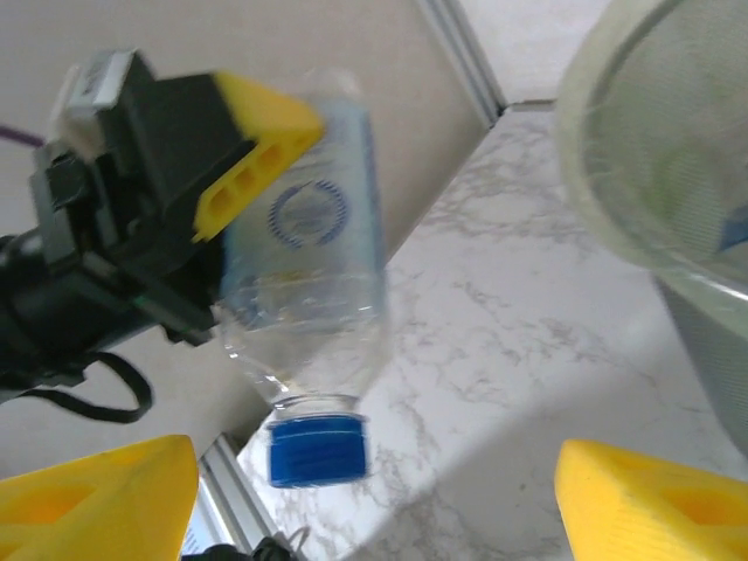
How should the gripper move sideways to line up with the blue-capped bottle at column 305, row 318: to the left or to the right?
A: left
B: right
A
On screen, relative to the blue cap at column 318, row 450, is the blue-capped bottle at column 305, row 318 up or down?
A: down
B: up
B
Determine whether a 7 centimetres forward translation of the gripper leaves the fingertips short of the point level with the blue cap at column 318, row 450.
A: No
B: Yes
A
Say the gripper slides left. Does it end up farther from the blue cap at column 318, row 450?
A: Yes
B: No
B
